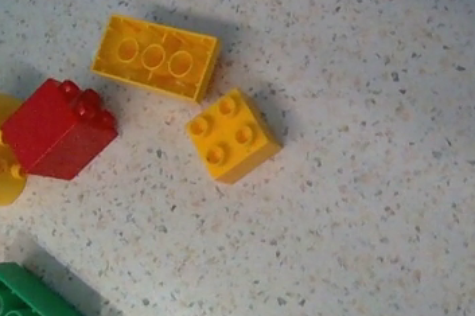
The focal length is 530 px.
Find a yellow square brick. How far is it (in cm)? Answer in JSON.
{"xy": [233, 139], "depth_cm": 23.3}
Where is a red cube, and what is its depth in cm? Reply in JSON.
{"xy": [62, 125], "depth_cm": 25.2}
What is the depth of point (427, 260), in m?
0.221
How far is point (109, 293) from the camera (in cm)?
26.6
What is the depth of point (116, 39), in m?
0.269
